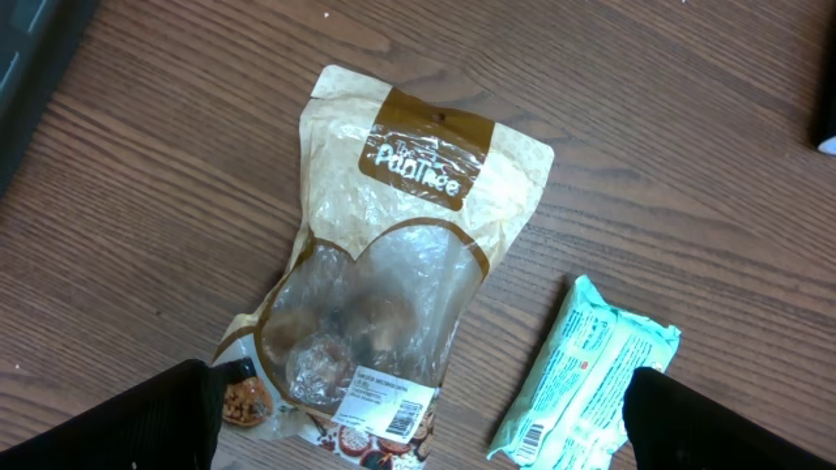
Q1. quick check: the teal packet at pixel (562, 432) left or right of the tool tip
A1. right

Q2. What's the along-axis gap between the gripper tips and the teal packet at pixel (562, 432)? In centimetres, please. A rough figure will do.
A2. about 11cm

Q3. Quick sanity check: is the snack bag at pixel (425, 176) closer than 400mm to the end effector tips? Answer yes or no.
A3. yes

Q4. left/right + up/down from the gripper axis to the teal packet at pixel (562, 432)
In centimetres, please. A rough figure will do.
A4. 9cm right / 15cm down

